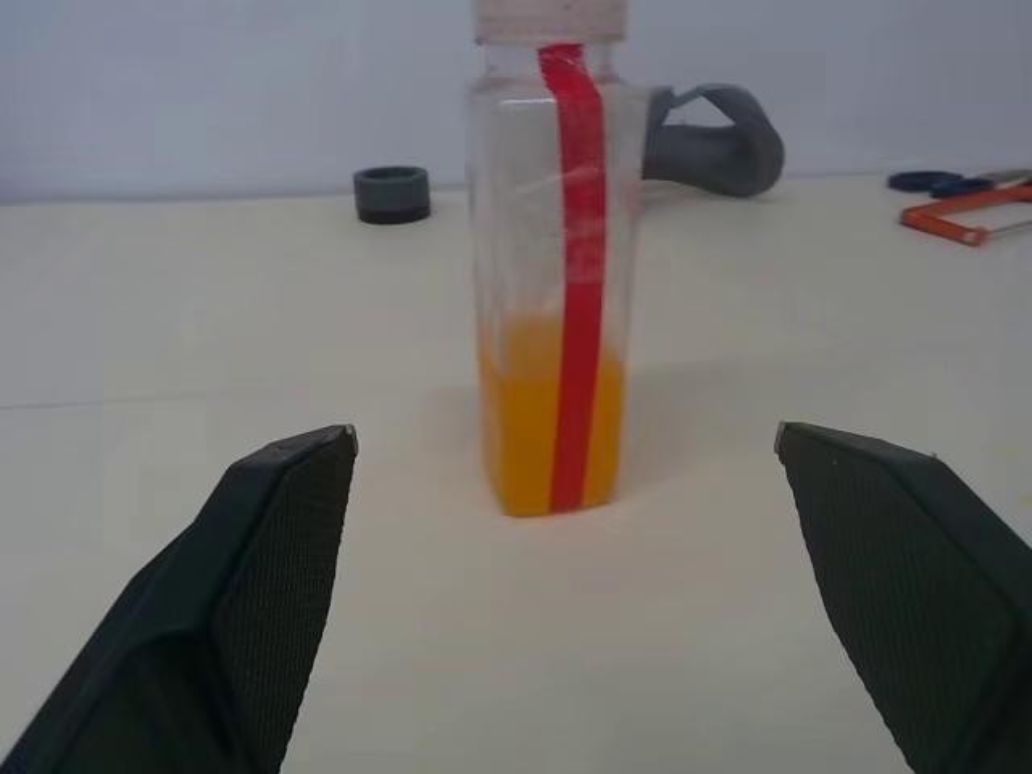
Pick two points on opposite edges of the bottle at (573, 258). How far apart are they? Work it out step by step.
Real span: about 4.9 cm
Endpoints: (474, 258), (632, 258)
Apparent span = 632 - 474 = 158 px
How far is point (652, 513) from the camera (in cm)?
22.3
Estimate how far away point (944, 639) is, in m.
0.066
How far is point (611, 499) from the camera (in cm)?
23.0
